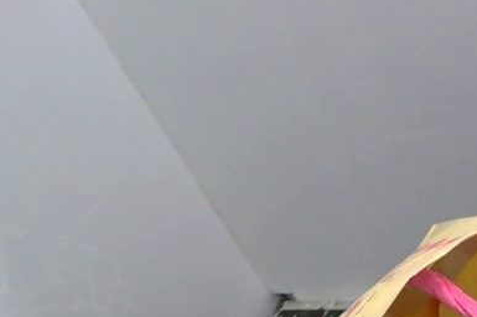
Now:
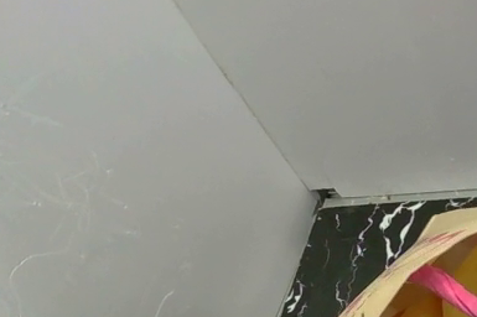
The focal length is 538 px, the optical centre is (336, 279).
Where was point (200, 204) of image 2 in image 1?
[188, 306]
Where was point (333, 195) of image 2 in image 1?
[292, 298]
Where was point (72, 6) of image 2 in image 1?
[113, 166]
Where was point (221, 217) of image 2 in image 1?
[203, 316]
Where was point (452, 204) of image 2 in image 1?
hidden
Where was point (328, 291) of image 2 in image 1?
out of view
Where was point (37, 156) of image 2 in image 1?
[79, 273]
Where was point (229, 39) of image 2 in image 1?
[221, 184]
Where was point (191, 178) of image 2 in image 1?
[183, 286]
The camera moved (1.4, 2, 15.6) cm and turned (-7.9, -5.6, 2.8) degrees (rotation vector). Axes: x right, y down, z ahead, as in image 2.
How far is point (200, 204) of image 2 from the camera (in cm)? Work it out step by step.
Same point in image 1: (188, 306)
Lens distortion: small
With the camera's turn undone = (188, 306) rotated by (7.9, 5.6, -2.8) degrees = (243, 238)
Shift in x = 243 - 200 = 43 px
Pixels from centre = 243 - 336 = -93 px
Depth = (focal length * move right - pixels from centre * move ahead) / shift = (538 * 1.4 - (-93) * 15.6) / 43 = (753.2 - (-1450.8)) / 43 = 2204 / 43 = 51.3 cm
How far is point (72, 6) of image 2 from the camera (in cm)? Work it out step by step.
Same point in image 1: (113, 166)
Lens distortion: small
With the camera's turn undone = (113, 166) rotated by (7.9, 5.6, -2.8) degrees = (158, 101)
Shift in y = 101 - 6 = 95 px
Pixels from centre = 101 - 279 = -178 px
Depth = (focal length * move down - pixels from centre * move ahead) / shift = (538 * 2 - (-178) * 15.6) / 95 = (1076 - (-2776.8)) / 95 = 3852.8 / 95 = 40.6 cm
